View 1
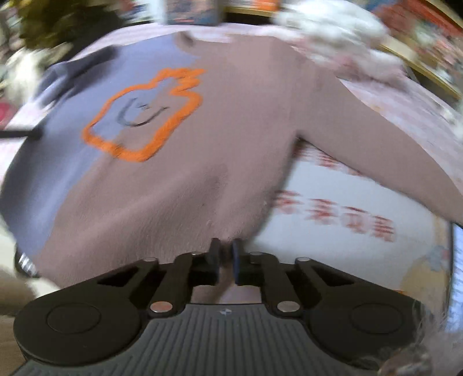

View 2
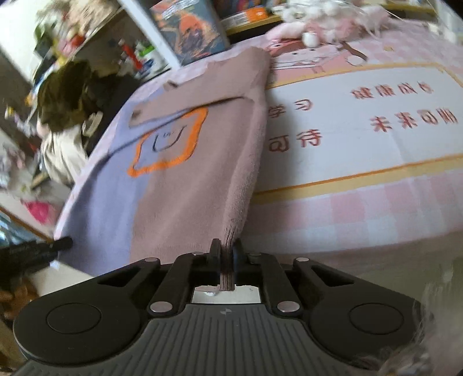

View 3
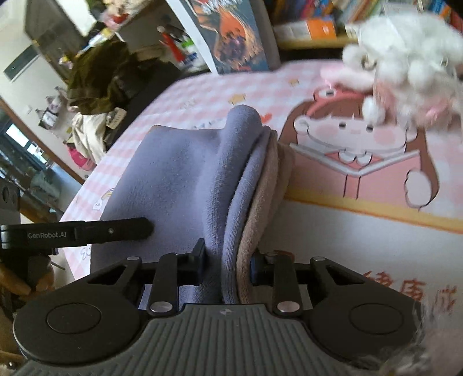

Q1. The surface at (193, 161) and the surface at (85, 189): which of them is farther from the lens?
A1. The surface at (85, 189) is further.

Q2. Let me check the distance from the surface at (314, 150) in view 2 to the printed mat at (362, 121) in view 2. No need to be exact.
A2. 7 centimetres or so.

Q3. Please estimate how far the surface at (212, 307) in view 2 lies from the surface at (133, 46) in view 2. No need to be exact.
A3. 99 centimetres

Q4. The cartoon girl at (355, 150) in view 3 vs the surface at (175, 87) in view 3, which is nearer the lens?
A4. It looks like the cartoon girl at (355, 150) in view 3 is nearer.

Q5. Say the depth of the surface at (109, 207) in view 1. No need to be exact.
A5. It's roughly 16 centimetres from the lens.

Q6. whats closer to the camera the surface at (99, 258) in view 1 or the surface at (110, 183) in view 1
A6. Should be the surface at (99, 258) in view 1.

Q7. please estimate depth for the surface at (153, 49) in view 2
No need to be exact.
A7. Roughly 61 centimetres.

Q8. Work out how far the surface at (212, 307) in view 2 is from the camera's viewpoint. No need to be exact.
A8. Somewhere near 6 centimetres.

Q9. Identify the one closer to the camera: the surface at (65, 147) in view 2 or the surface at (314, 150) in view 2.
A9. The surface at (314, 150) in view 2 is the nearer one.

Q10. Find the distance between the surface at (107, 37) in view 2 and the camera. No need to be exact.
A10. I'd estimate 74 centimetres.

